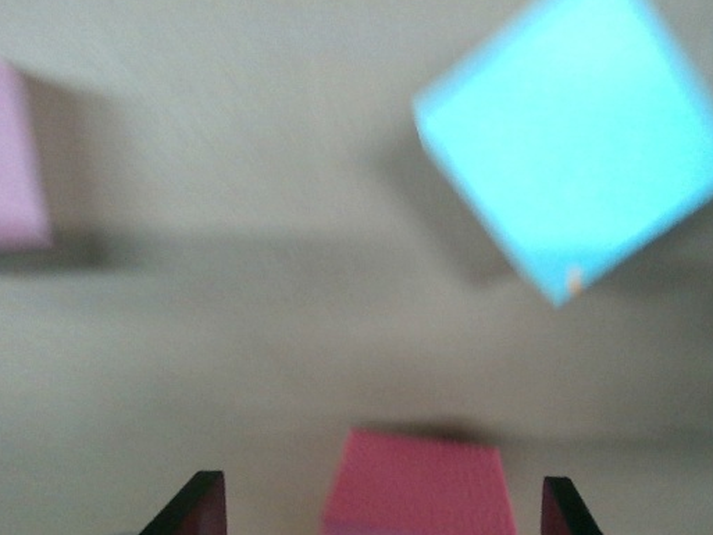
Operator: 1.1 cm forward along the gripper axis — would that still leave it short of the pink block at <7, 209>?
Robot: Yep.
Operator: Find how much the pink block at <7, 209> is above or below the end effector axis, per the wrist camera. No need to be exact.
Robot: Jog 9 cm up.
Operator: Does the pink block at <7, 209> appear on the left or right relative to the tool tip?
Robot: Left, judging by the image.
